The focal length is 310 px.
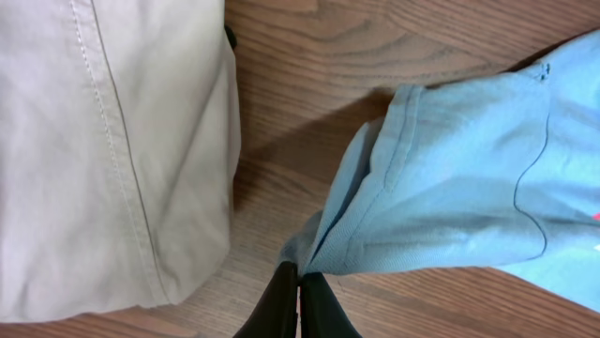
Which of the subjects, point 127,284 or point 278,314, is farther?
point 127,284

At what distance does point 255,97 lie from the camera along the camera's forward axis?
0.747 ft

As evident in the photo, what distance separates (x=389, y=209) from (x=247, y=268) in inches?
4.89

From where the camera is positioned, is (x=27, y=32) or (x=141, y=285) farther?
(x=141, y=285)

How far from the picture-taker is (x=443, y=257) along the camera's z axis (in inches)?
8.65

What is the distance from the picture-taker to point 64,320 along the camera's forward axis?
26.1 cm

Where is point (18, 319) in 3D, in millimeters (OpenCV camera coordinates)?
(-148, 78, 158)

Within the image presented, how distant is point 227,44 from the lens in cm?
14.2

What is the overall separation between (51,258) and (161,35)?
0.118 m

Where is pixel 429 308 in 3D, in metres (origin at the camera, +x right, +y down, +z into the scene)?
(0.107, 0.115, 0.251)

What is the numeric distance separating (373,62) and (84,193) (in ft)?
0.639

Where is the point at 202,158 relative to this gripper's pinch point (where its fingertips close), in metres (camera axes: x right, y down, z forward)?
(-0.049, -0.040, 0.060)

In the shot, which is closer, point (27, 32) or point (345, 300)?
point (27, 32)

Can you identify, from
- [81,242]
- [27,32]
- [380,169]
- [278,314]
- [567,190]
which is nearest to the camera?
[278,314]

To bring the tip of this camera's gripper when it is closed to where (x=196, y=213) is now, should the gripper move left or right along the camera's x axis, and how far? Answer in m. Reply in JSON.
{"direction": "left", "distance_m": 0.056}

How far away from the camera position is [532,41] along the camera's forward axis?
217mm

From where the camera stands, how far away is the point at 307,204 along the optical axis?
0.240m

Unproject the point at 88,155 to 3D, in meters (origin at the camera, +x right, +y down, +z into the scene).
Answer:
(-0.092, -0.006, 0.130)

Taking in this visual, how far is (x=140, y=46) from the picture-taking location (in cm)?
12.2

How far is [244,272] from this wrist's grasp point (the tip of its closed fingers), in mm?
170

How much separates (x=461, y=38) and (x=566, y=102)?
0.090 m

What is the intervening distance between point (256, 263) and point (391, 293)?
0.114 m

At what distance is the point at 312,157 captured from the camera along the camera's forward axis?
234mm

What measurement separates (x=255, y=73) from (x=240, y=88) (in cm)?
1.6

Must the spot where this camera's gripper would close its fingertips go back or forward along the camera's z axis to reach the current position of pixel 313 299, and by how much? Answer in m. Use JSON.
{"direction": "back", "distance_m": 0.027}

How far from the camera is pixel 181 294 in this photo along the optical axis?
0.181 m

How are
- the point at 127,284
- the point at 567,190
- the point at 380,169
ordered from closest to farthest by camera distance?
the point at 127,284 < the point at 380,169 < the point at 567,190
